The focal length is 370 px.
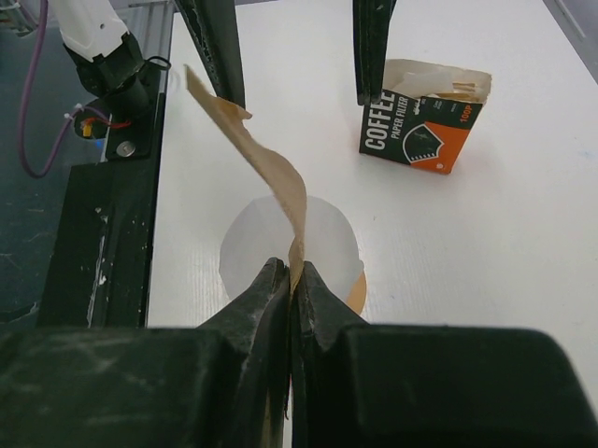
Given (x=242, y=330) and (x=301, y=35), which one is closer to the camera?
(x=242, y=330)

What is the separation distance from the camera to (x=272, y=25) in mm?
688

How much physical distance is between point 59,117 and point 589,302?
0.814 m

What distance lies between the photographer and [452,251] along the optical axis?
464 mm

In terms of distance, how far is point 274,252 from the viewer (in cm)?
27.1

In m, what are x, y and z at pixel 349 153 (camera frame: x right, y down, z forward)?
(0.079, -0.100, 0.543)

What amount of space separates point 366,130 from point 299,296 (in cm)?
42.7

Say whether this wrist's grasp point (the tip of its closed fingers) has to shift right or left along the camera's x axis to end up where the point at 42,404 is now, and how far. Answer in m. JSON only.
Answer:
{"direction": "left", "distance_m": 0.018}

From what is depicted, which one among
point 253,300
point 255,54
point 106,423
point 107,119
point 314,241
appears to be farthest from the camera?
point 255,54

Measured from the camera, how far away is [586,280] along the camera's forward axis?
438 mm

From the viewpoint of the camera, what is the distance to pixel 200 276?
0.471 meters

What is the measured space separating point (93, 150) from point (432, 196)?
51.7 centimetres

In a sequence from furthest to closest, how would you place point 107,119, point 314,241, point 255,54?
1. point 255,54
2. point 107,119
3. point 314,241

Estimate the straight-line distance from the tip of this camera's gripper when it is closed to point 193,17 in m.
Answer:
0.095

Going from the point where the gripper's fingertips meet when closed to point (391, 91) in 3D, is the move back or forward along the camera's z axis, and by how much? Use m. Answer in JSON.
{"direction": "forward", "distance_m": 0.275}

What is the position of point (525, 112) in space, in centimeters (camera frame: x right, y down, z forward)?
(35.2, -16.7, 55.8)

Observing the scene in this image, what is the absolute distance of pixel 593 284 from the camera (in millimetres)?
435

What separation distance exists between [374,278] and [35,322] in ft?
1.401

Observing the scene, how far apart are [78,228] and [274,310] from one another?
1.705 feet

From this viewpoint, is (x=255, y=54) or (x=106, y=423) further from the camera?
(x=255, y=54)

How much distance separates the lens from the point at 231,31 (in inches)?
5.20

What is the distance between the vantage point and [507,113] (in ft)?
1.837

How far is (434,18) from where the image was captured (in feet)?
2.193

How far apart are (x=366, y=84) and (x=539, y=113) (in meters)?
0.567

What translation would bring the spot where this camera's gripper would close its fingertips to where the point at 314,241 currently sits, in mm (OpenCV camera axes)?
(16, -3, 136)

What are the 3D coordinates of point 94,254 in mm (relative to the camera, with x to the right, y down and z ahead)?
(-273, 45, 492)
